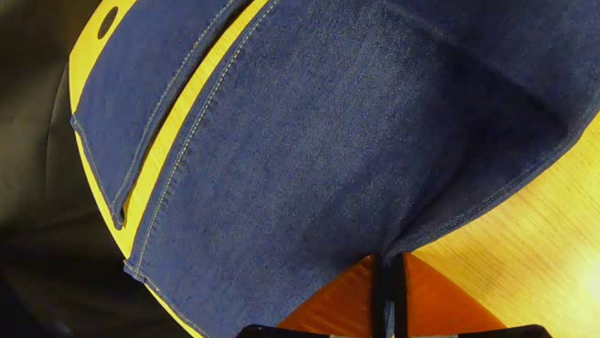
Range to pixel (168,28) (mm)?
The depth is 208 mm.

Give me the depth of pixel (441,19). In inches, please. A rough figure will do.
Roughly 5 in.

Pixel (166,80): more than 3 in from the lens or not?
Yes

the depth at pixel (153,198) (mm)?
Roughly 212 mm from the viewpoint.

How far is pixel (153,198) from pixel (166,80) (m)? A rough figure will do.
About 0.10 m, straight-line.

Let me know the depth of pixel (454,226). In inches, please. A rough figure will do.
That's 5 in.

